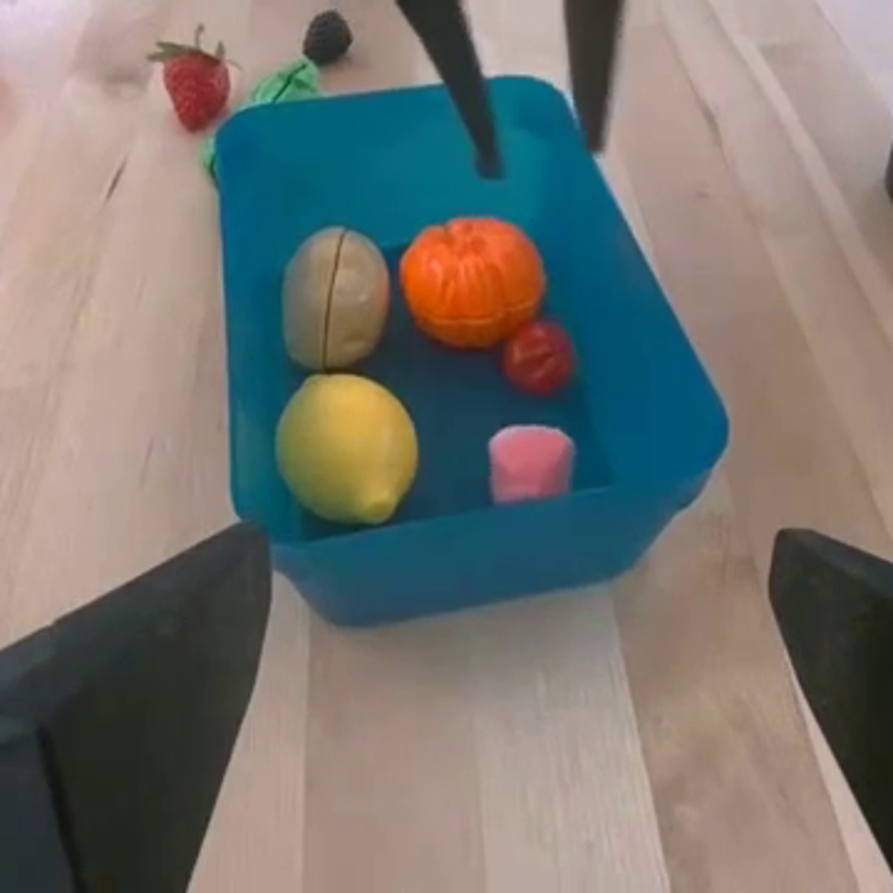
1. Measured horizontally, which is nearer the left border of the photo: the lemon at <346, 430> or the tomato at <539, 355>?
the lemon
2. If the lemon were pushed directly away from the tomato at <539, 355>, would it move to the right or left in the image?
left
